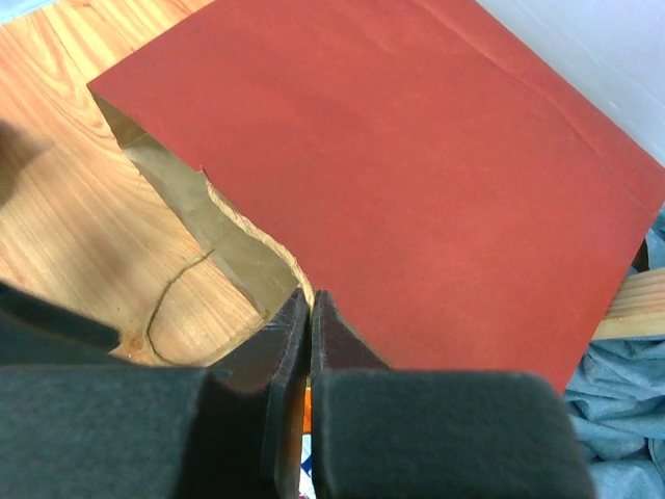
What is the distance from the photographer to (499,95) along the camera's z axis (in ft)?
1.001

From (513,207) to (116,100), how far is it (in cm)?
26.3

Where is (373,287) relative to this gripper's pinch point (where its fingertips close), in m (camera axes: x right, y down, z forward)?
(0.032, 0.004, 0.085)

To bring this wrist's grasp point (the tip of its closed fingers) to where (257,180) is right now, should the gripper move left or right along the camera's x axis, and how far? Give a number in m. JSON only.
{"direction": "left", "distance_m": 0.037}

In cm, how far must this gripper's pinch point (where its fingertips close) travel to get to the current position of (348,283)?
8.4

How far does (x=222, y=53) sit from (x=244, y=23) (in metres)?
0.032

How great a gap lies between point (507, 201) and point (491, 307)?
7.8 centimetres

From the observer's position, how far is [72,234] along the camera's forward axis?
1.076 ft

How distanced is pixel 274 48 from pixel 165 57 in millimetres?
73

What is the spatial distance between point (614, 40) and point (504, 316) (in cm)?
24.1

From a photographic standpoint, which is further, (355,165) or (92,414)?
(355,165)

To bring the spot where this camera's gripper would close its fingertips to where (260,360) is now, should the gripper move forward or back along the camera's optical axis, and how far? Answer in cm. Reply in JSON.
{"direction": "back", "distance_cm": 6.6}

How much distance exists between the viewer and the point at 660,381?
25.0 cm

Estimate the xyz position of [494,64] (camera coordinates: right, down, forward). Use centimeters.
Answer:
(12.8, -14.2, 31.2)

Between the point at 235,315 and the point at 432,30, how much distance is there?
275mm

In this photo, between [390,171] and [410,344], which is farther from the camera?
[390,171]

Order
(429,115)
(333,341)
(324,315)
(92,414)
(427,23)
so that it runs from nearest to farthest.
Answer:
(92,414) → (333,341) → (324,315) → (429,115) → (427,23)

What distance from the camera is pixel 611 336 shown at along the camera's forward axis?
24.7 cm

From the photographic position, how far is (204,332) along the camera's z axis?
32.1 cm

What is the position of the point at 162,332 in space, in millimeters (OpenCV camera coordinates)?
(-131, 67, 316)

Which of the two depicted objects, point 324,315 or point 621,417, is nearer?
point 324,315

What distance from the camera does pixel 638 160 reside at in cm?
30.5

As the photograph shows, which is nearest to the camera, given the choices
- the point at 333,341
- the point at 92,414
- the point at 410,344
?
the point at 92,414

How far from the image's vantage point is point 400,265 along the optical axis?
243 mm

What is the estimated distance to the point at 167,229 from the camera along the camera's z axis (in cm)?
34.0

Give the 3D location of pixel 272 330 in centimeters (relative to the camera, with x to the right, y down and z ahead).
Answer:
(-1.4, 2.1, 10.2)

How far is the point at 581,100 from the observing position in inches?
12.54
